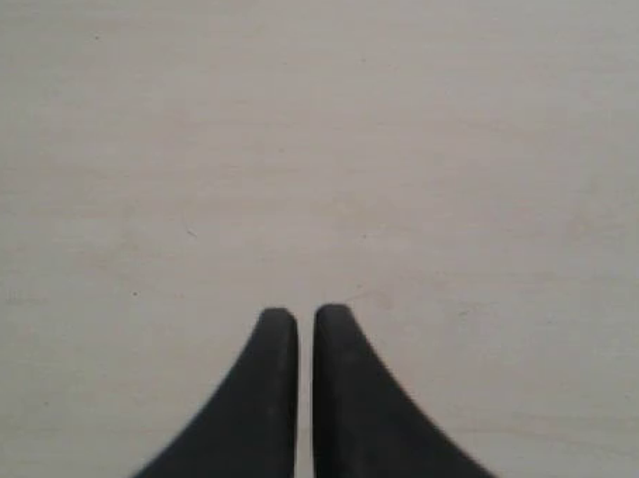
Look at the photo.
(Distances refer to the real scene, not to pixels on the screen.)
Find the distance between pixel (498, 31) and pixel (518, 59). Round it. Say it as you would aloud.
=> Five centimetres.
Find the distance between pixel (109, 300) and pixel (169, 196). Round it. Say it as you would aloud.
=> Eight centimetres.
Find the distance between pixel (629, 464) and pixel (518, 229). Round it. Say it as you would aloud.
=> Thirteen centimetres.
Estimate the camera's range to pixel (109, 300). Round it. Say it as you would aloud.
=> Thirty-five centimetres.
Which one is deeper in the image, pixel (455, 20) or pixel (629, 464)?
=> Pixel (455, 20).
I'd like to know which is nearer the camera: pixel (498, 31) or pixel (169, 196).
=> Pixel (169, 196).
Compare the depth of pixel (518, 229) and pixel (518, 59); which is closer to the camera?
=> Pixel (518, 229).
